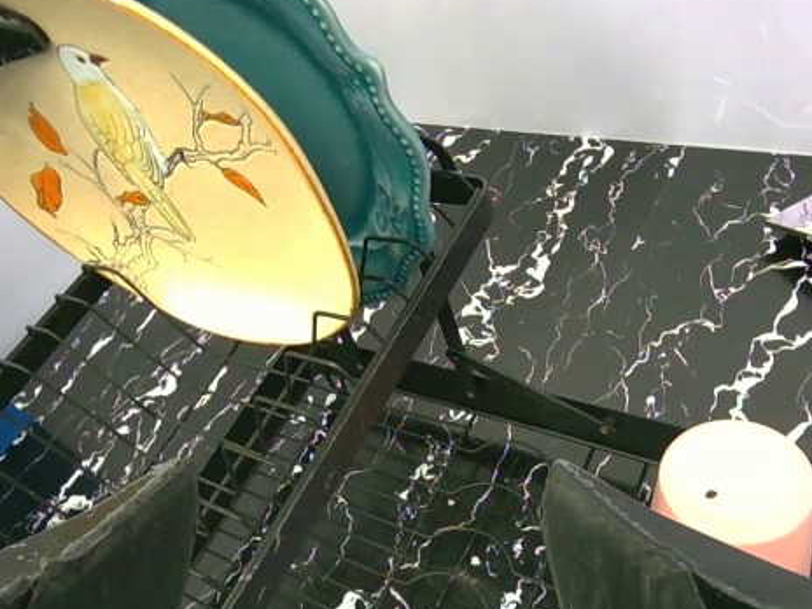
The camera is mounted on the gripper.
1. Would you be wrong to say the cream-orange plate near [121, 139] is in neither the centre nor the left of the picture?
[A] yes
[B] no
A
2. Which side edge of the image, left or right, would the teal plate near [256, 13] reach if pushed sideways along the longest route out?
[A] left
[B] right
B
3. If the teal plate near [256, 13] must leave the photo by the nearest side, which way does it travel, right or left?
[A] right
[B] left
B
